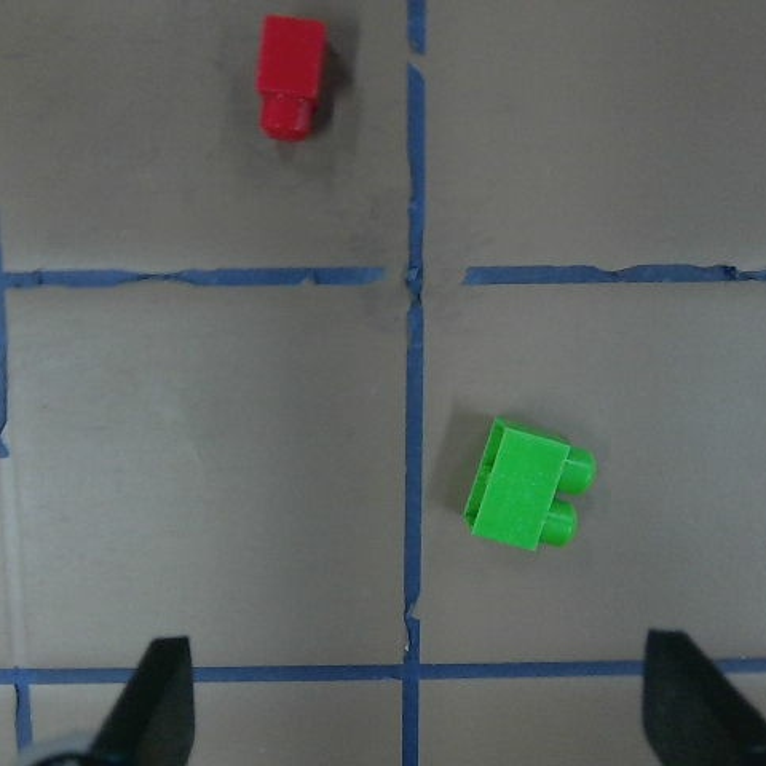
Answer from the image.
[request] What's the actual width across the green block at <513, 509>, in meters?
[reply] 0.055
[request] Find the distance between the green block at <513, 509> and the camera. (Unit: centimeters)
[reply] 40.5
